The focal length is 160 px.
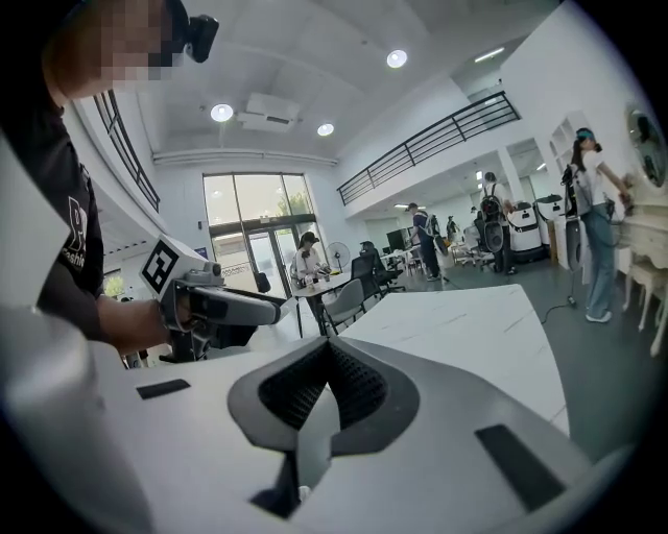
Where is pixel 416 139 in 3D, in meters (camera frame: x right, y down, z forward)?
(2.394, -3.480, 3.451)

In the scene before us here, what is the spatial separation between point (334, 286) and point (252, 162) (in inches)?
194.79

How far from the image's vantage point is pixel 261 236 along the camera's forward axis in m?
4.519

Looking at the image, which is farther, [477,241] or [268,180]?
[268,180]

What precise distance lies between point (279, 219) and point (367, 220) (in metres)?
4.006

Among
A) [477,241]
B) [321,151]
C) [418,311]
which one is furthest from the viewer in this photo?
[321,151]

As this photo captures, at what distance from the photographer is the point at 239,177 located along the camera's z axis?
4.241 m

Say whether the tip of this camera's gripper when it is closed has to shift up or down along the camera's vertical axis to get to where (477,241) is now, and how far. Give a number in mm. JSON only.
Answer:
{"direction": "up", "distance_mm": 482}

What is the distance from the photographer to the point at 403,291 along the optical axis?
293.0cm

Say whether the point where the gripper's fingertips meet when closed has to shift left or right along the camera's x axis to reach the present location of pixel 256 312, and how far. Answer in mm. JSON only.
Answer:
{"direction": "left", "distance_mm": 74}

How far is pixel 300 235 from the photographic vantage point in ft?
17.373

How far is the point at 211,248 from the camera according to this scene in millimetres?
3442

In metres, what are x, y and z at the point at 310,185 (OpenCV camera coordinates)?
(-0.798, -2.890, 5.505)

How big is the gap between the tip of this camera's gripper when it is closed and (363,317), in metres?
0.702

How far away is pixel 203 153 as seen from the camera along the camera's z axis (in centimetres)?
304.0

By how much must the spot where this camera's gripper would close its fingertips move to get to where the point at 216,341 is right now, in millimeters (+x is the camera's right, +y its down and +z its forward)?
(-154, 58, 71)

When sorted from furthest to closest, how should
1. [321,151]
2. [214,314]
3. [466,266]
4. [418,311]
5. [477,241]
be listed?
[321,151] → [466,266] → [477,241] → [418,311] → [214,314]

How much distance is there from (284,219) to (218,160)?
8.975 ft

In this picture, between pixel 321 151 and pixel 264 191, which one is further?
pixel 321 151

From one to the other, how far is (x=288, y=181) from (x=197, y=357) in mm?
6142

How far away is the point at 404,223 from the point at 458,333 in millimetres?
7219

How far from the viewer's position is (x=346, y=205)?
6.154 metres

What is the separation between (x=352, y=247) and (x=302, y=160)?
387.3cm

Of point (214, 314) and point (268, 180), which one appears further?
point (268, 180)

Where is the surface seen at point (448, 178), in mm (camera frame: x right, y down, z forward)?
(3434, -2476, 3713)

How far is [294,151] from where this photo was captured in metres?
4.849

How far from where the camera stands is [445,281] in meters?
2.659
